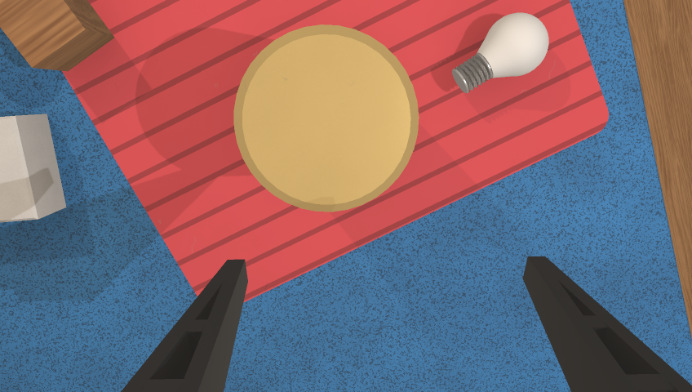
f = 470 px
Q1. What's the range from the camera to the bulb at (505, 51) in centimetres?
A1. Around 25.9 cm

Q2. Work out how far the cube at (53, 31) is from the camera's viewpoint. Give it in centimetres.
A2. Around 24.3 cm

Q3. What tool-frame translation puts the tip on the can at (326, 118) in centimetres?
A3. Left by 1.7 cm, then up by 1.0 cm, then forward by 8.1 cm

